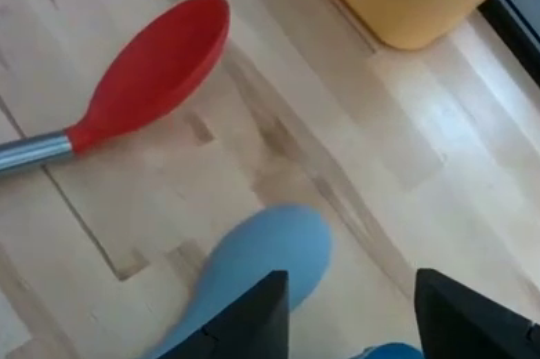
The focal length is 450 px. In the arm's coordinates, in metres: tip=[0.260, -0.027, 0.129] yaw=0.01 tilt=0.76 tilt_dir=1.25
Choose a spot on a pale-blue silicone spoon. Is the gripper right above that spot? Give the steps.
Pale-blue silicone spoon: pixel (252, 268)
Where the gripper would land: (259, 342)
Error right in the picture: about -0.008 m
Error up in the picture: about 0.037 m
Picture right, in the arm's axes = (cos(yaw), sin(yaw)) = (cos(0.01), sin(0.01)) = (1.000, 0.010)
Picture up, in the arm's axes = (-sin(yaw), cos(yaw)) = (-0.010, 1.000)
Move = error right * picture right + error up * picture up = -0.008 * (1.000, 0.010) + 0.037 * (-0.010, 1.000) = (-0.008, 0.037) m
Target = tip + move = (0.260, -0.027) + (-0.008, 0.037) = (0.252, 0.010) m
Length of the move = sqrt((-0.008)^2 + 0.037^2) = 0.038 m
Lined up (within 0.02 m)? 0.038 >= 0.02, so no
